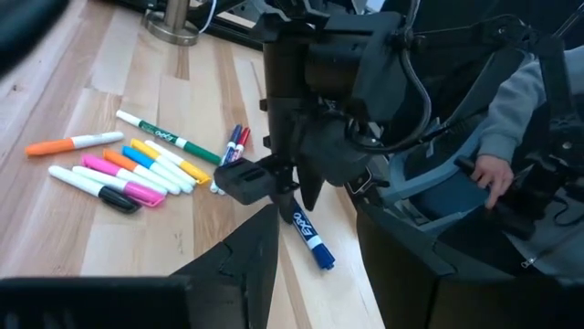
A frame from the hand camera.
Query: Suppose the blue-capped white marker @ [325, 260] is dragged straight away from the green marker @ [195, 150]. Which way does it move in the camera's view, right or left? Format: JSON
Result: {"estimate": "right"}
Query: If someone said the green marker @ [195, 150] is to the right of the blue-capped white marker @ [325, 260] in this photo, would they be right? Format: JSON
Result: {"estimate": "no"}
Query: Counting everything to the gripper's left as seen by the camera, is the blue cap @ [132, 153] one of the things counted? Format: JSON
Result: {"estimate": "yes"}
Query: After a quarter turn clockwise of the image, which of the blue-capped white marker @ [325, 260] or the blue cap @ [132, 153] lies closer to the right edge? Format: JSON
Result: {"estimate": "the blue cap"}
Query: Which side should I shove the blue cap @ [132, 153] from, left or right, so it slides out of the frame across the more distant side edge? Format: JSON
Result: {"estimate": "left"}
